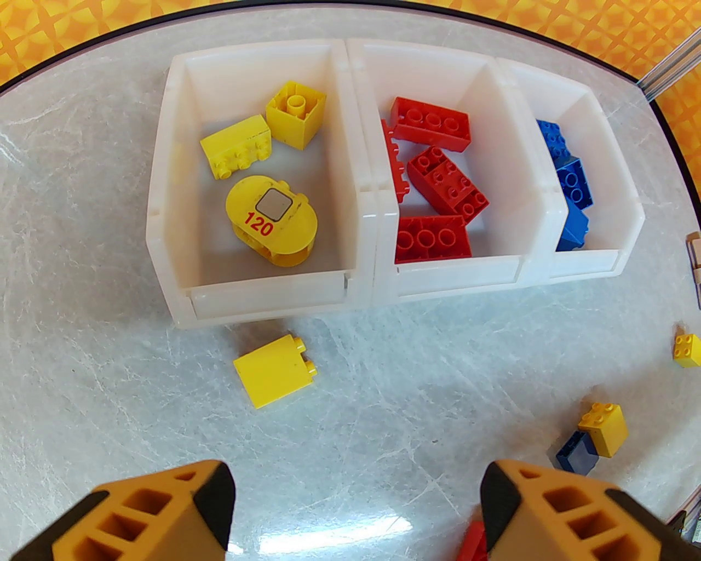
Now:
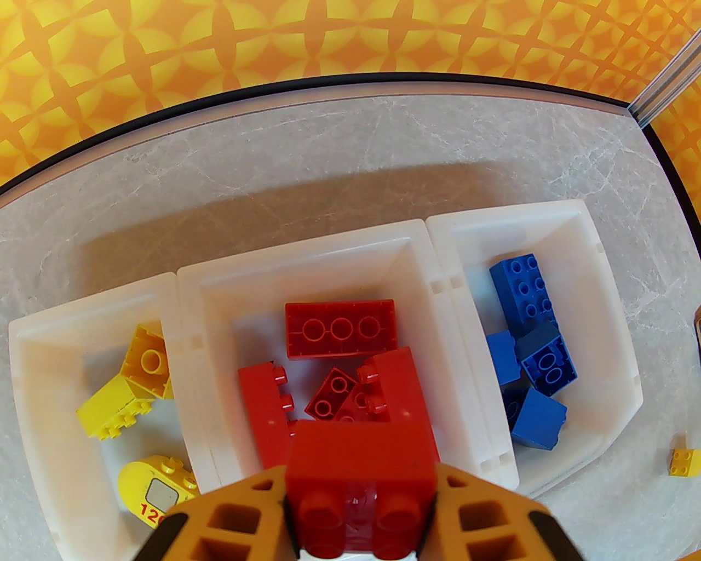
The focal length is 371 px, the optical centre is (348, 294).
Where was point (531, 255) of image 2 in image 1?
[556, 124]
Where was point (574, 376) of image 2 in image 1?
[591, 202]
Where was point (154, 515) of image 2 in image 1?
[259, 222]
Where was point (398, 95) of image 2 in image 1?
[462, 22]
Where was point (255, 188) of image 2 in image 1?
hidden
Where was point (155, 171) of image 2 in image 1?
[284, 25]
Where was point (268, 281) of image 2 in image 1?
[400, 64]
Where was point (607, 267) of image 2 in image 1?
[608, 126]
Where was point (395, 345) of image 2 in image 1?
[468, 138]
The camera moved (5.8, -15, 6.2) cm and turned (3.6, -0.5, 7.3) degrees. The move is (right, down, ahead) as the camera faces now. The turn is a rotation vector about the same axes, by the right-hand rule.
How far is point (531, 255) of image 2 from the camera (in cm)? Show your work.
Match in image 1: (556, 124)
Lens distortion: too large to triangulate
Estimated depth ≈ 24.4 cm
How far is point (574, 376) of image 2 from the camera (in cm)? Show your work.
Match in image 1: (591, 202)
Lens distortion: too large to triangulate
Estimated depth ≈ 21.5 cm
